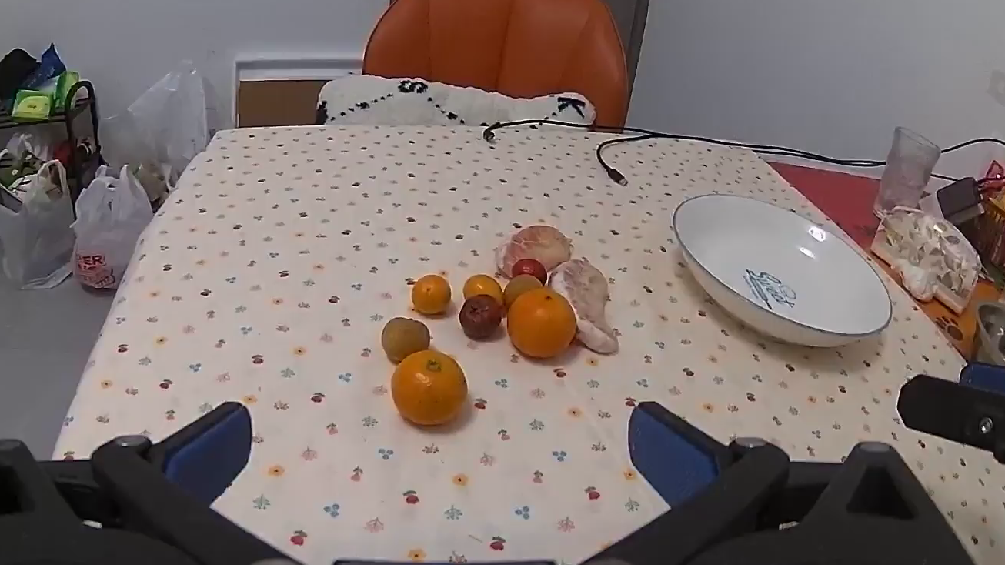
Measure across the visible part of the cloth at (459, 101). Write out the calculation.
Physical size ~ 47.2 cm
Edges: (319, 99), (591, 104)
Size in the image = sqrt((591 - 319)**2 + (104 - 99)**2) = 272 px
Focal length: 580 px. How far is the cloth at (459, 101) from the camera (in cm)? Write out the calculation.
Depth = focal length * physical size / size in the image = 580 * 47.2 / 272 = 100.6 cm
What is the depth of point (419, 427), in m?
0.29
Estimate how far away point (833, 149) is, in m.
1.06
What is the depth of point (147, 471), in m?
0.08
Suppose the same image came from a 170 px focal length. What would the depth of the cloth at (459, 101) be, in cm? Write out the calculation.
Depth = focal length * physical size / size in the image = 170 * 47.2 / 272 = 29.5 cm
